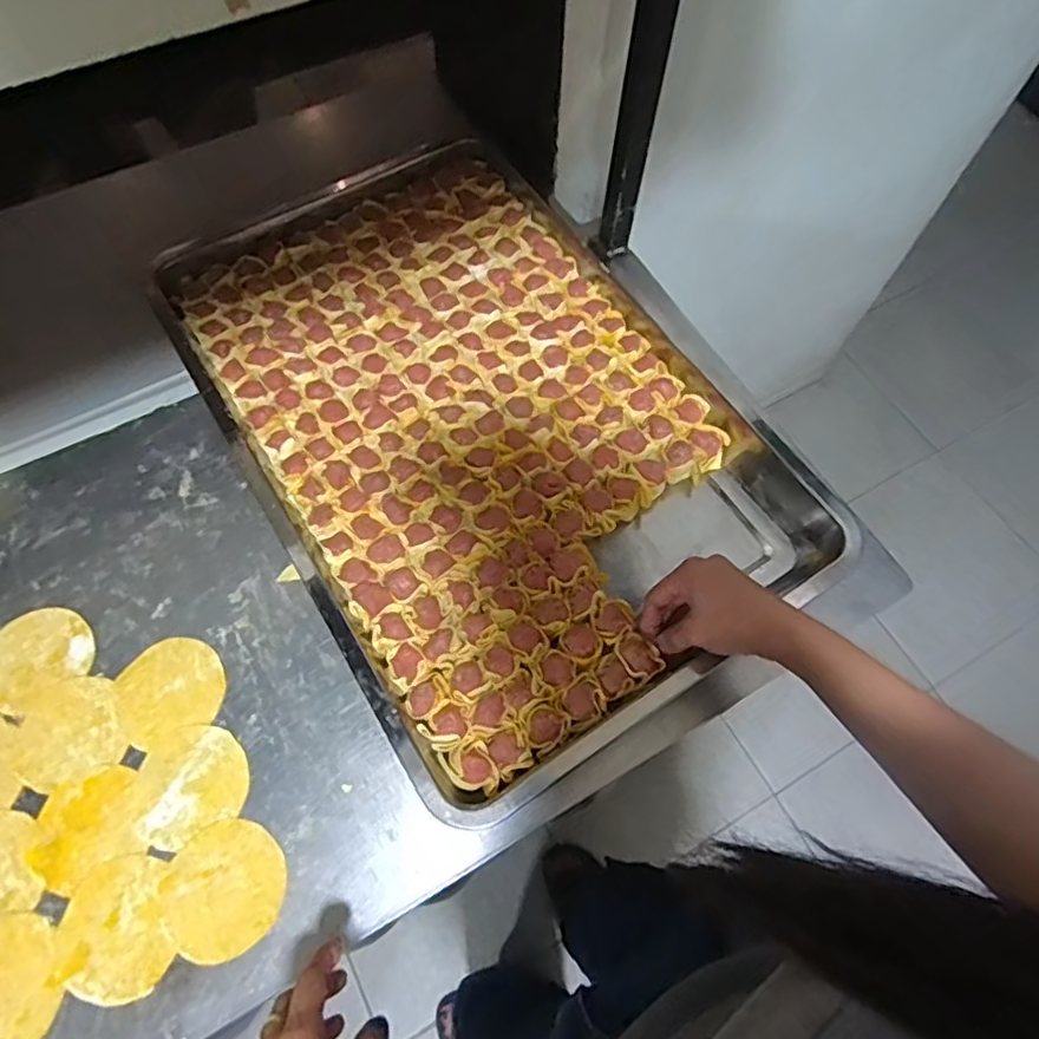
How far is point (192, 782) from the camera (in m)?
0.49
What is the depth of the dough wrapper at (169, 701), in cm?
52.6
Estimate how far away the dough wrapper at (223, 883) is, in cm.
46.2
